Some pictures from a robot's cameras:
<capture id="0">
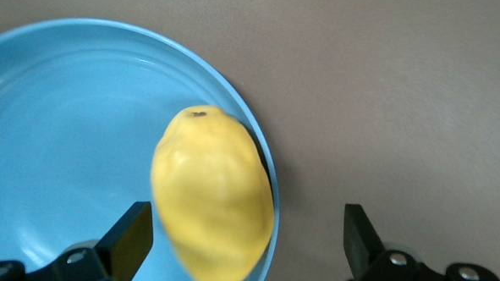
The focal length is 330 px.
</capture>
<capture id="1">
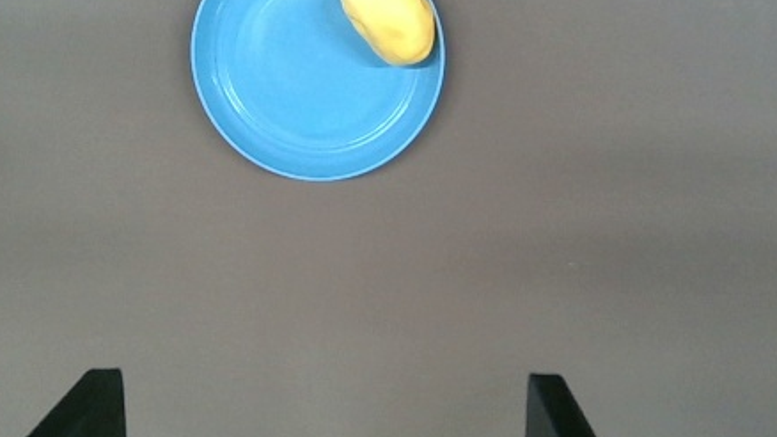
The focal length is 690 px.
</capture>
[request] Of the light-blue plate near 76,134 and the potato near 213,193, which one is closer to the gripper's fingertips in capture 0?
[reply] The potato.
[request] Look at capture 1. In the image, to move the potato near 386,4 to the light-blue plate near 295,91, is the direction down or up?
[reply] Down.
